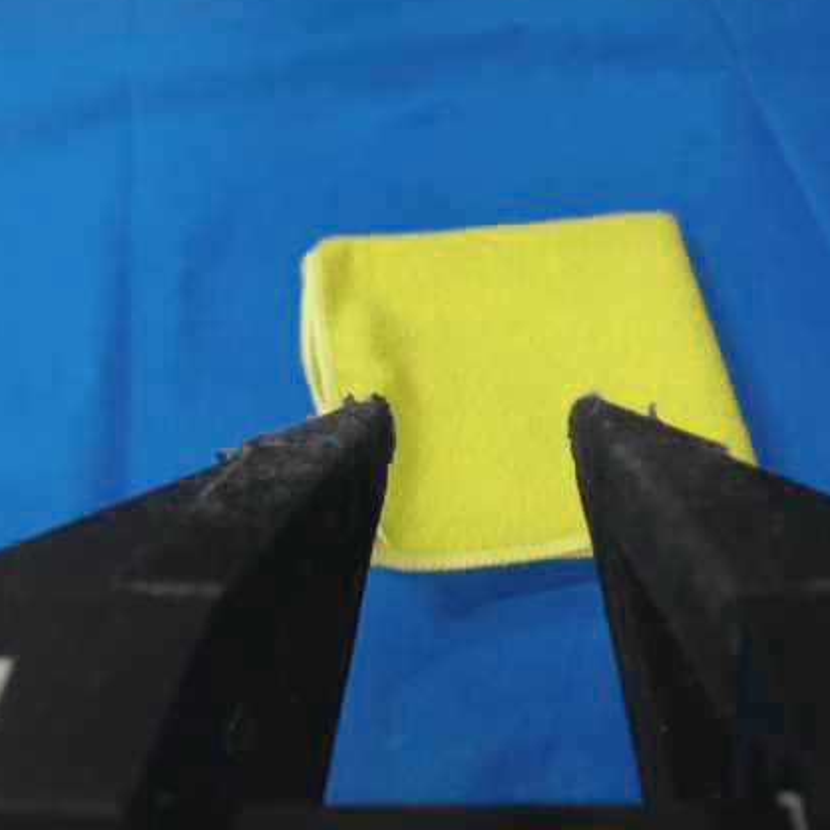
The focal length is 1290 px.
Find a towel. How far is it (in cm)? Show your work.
Location: (486, 327)
Edge pixels: (319, 410), (728, 372)
Apparent size = √((728 − 319)² + (410 − 372)²) = 411 px
Physical size ≈ 14.5 cm
Distance = focal length × physical size / apparent size = 1290 × 14.5 / 411 = 45.5 cm
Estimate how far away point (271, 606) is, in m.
0.101
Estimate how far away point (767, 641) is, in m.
0.079
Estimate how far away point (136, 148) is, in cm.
58.0
